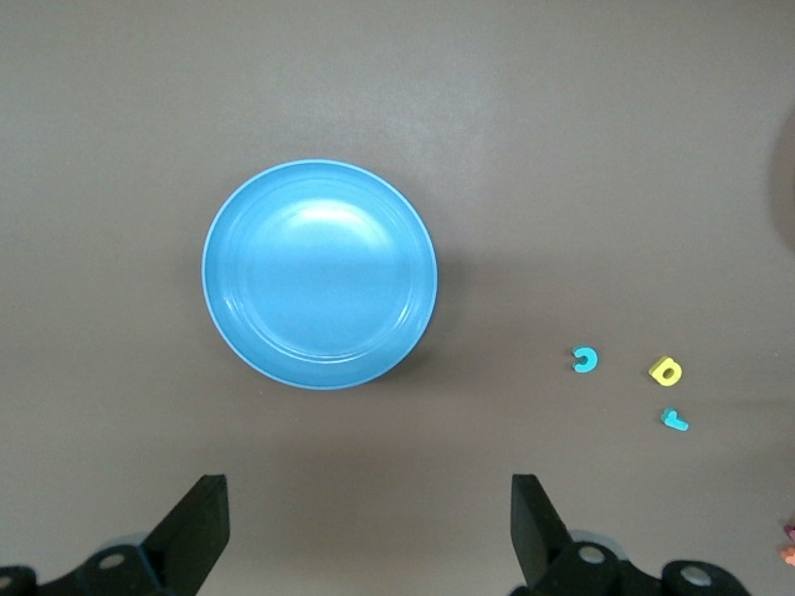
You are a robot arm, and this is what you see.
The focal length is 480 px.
right of the claw: the blue plate at (249, 224)? Yes or no?
no

How far forward must the end effector still travel before its fingertips draw level with the blue plate at (249, 224), in inches?
about 10 inches

